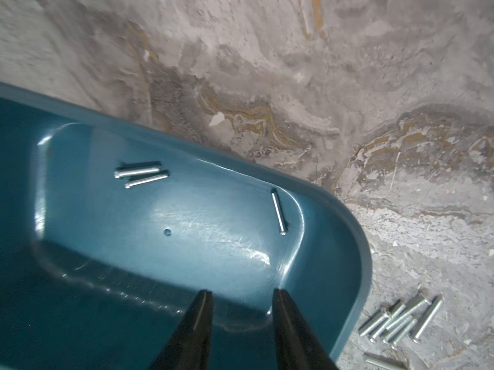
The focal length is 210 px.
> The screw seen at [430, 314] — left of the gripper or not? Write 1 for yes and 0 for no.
0
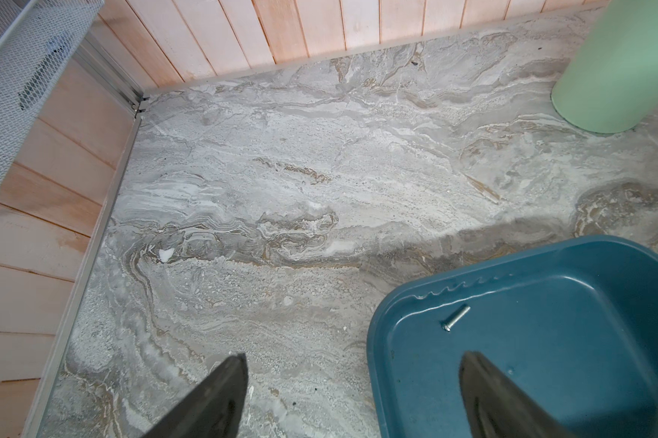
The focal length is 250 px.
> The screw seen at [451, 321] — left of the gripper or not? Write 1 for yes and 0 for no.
0
